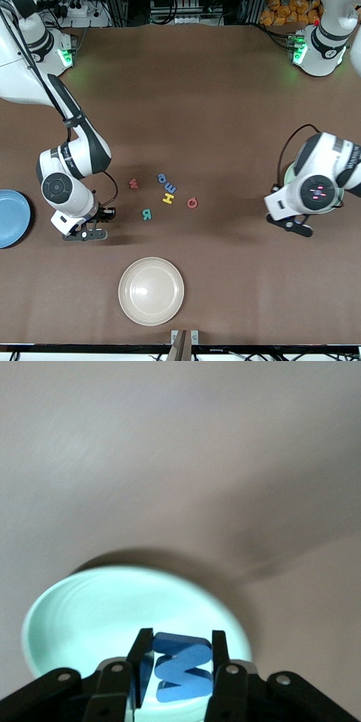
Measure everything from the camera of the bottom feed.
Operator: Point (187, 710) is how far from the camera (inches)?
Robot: I'd estimate 11.6 inches.
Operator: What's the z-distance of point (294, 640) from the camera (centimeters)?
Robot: Approximately 26.3 centimeters.
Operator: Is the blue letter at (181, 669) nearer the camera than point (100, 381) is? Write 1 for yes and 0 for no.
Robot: 1
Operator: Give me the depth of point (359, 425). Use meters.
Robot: Approximately 0.183 meters.
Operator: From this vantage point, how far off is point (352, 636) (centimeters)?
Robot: Close to 25.4 centimeters.
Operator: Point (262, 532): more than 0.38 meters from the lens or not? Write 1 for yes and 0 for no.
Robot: 0
